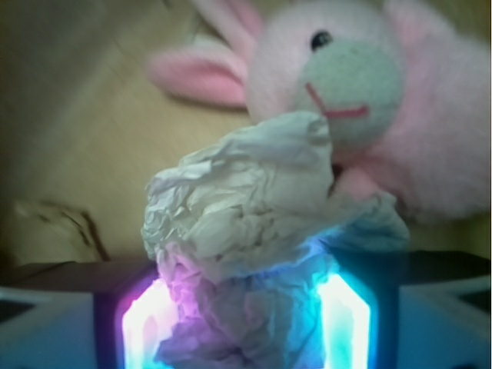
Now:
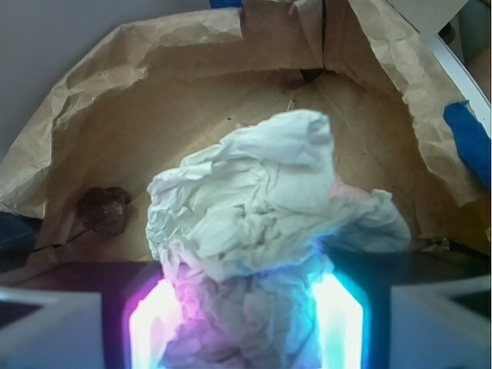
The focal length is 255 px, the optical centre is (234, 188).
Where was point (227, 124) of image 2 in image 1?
[167, 14]
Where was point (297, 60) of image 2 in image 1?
out of view
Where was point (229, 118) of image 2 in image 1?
[169, 1]
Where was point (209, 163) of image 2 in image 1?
moved
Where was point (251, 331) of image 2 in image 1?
moved
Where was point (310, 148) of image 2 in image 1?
moved
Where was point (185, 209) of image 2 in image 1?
moved
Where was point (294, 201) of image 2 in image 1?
moved
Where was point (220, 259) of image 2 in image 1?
moved
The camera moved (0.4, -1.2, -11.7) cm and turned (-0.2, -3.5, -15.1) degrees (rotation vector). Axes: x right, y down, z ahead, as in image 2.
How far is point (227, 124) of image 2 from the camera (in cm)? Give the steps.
Match in image 1: (167, 14)
Lens distortion: too large to triangulate
Depth ≈ 19.9 cm
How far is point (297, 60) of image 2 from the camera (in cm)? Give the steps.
Match in image 1: out of view, so can't triangulate
Depth ≈ 13.8 cm
